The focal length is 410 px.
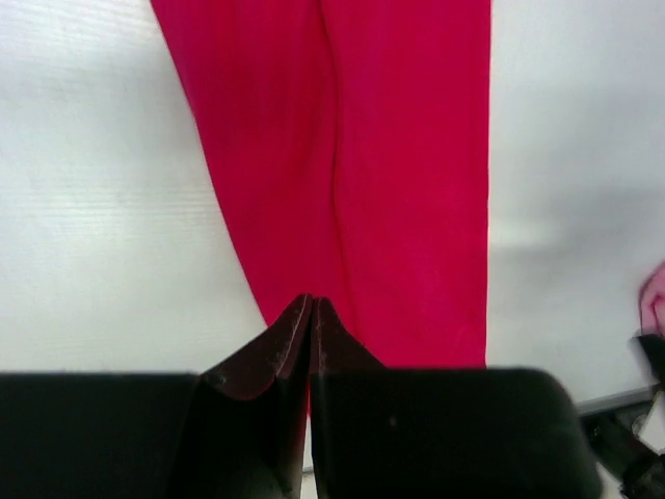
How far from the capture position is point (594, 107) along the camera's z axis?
31.9 centimetres

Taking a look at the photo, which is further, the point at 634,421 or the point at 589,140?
the point at 634,421

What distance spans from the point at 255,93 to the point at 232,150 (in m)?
0.03

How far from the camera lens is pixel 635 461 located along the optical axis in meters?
0.48

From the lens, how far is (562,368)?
475mm

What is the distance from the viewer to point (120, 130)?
0.710 feet

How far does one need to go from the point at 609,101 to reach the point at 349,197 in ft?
0.76

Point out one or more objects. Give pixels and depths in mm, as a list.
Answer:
- cloth (395, 156): 275 mm

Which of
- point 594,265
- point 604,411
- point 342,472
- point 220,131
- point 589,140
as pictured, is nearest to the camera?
point 342,472

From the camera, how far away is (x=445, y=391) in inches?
1.32

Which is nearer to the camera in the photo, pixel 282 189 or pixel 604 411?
pixel 282 189

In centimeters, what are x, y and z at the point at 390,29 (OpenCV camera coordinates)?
(3.6, -13.3, 23.6)

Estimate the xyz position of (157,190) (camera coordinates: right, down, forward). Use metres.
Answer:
(-0.100, -0.038, 0.237)

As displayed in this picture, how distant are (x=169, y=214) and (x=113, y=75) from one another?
0.08 meters

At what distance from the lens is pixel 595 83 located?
0.31 meters

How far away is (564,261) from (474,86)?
213 millimetres

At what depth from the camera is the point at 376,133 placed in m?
0.26

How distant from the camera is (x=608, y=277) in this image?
425 mm
